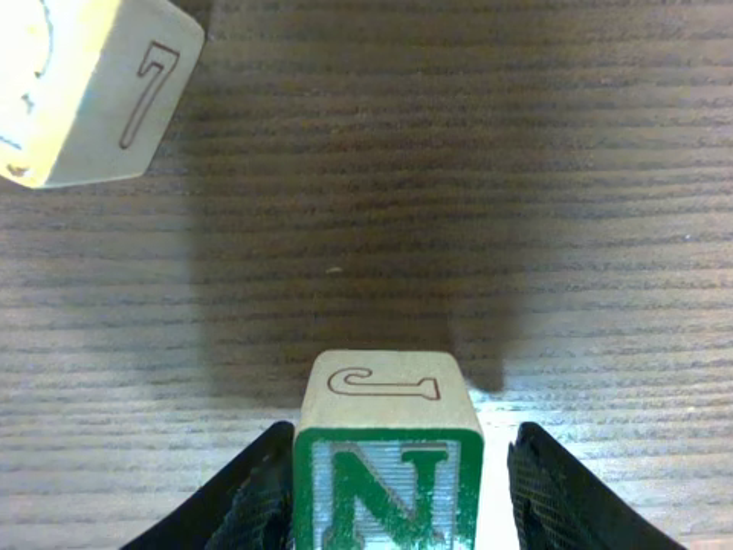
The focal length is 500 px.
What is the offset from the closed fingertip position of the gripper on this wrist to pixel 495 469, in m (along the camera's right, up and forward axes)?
(0.024, -0.011, 0.016)

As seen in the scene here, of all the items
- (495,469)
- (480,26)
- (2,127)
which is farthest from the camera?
(495,469)

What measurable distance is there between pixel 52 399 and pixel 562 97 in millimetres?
120

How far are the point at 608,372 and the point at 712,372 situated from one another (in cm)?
2.4

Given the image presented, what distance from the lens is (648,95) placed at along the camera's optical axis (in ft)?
0.297

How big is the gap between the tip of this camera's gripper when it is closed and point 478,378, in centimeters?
2.4

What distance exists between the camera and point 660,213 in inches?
3.78

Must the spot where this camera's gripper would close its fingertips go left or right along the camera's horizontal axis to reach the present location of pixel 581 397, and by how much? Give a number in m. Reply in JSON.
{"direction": "right", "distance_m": 0.042}

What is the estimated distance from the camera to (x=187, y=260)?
0.329 ft

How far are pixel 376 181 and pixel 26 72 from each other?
55 mm

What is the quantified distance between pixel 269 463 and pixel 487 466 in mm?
56

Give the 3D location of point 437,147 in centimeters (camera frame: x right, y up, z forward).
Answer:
(1.4, 2.4, 9.4)

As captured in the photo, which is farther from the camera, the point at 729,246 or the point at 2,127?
the point at 729,246

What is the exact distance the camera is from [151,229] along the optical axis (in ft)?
0.324

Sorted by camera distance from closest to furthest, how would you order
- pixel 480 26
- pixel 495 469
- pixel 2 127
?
pixel 2 127, pixel 480 26, pixel 495 469

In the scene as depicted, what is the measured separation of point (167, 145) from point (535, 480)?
88 mm

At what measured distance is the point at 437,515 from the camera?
78mm

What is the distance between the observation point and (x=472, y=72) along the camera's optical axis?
90mm

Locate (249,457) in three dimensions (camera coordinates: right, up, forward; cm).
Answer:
(-1.8, -2.8, 7.8)

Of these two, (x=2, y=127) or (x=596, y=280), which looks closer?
(x=2, y=127)

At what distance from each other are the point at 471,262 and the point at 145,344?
0.069 meters

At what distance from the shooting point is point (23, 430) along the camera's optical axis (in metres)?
0.110

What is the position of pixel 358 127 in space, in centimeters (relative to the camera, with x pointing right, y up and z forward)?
(-0.1, 2.8, 9.3)

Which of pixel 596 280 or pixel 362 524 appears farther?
pixel 596 280

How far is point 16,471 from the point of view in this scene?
11.2 centimetres

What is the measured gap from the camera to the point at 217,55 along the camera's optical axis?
91mm
